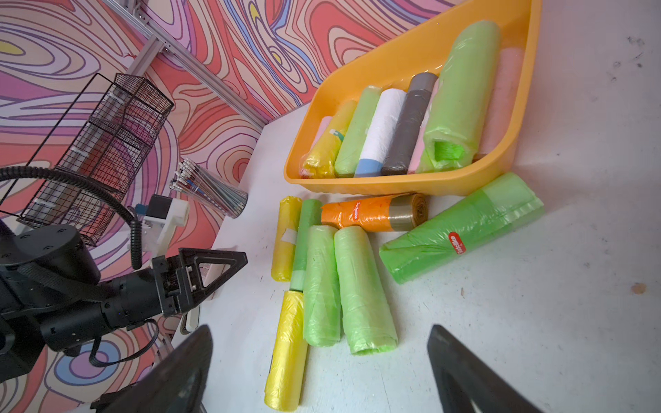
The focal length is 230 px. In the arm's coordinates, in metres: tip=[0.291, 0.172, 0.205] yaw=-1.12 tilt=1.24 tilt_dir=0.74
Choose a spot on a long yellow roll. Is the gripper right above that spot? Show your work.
Long yellow roll: at (290, 349)
Going straight down, the gripper lands at: (456, 375)
Offset right in the picture ≈ -0.190 m
Offset up in the picture ≈ 0.033 m
Picture right, in the arm's axes = (cos(yaw), sin(yaw)) = (cos(-1.12), sin(-1.12)) = (0.436, -0.900)
Picture up, in the arm's axes = (-sin(yaw), cos(yaw)) = (0.900, 0.436)
Move = offset right * picture right + offset up * picture up = -0.190 * (0.436, -0.900) + 0.033 * (0.900, 0.436) = (-0.053, 0.185) m
Goal = tip + move = (0.291, 0.172) + (-0.053, 0.185) = (0.238, 0.357) m
Length of the move = sqrt((-0.053)^2 + 0.185^2) = 0.192 m
Lined up (within 0.02 m)? 0.192 >= 0.02, so no
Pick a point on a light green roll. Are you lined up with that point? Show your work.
Light green roll: at (322, 283)
Going straight down, the gripper lands at: (456, 375)
Offset right in the picture ≈ -0.121 m
Offset up in the picture ≈ 0.096 m
Picture right, in the arm's axes = (cos(yaw), sin(yaw)) = (cos(-1.12), sin(-1.12)) = (0.436, -0.900)
Picture up, in the arm's axes = (-sin(yaw), cos(yaw)) = (0.900, 0.436)
Move = offset right * picture right + offset up * picture up = -0.121 * (0.436, -0.900) + 0.096 * (0.900, 0.436) = (0.034, 0.151) m
Goal = tip + move = (0.291, 0.172) + (0.034, 0.151) = (0.325, 0.323) m
Length of the move = sqrt(0.034^2 + 0.151^2) = 0.155 m
Lined up (within 0.02 m)? 0.155 >= 0.02, so no
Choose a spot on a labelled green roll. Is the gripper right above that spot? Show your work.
Labelled green roll: at (503, 205)
Going straight down, the gripper lands at: (456, 375)
Offset right in the picture ≈ 0.091 m
Offset up in the picture ≈ 0.112 m
Picture right, in the arm's axes = (cos(yaw), sin(yaw)) = (cos(-1.12), sin(-1.12)) = (0.436, -0.900)
Picture up, in the arm's axes = (-sin(yaw), cos(yaw)) = (0.900, 0.436)
Move = offset right * picture right + offset up * picture up = 0.091 * (0.436, -0.900) + 0.112 * (0.900, 0.436) = (0.140, -0.033) m
Goal = tip + move = (0.291, 0.172) + (0.140, -0.033) = (0.431, 0.139) m
Length of the move = sqrt(0.140^2 + (-0.033)^2) = 0.144 m
Lined up (within 0.02 m)? 0.144 >= 0.02, so no
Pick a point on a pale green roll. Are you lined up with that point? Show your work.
Pale green roll: at (453, 132)
Going straight down, the gripper lands at: (456, 375)
Offset right in the picture ≈ 0.080 m
Offset up in the picture ≈ 0.163 m
Picture right, in the arm's axes = (cos(yaw), sin(yaw)) = (cos(-1.12), sin(-1.12)) = (0.436, -0.900)
Picture up, in the arm's axes = (-sin(yaw), cos(yaw)) = (0.900, 0.436)
Move = offset right * picture right + offset up * picture up = 0.080 * (0.436, -0.900) + 0.163 * (0.900, 0.436) = (0.182, -0.001) m
Goal = tip + move = (0.291, 0.172) + (0.182, -0.001) = (0.473, 0.171) m
Length of the move = sqrt(0.182^2 + (-0.001)^2) = 0.182 m
Lined up (within 0.02 m)? 0.182 >= 0.02, so no
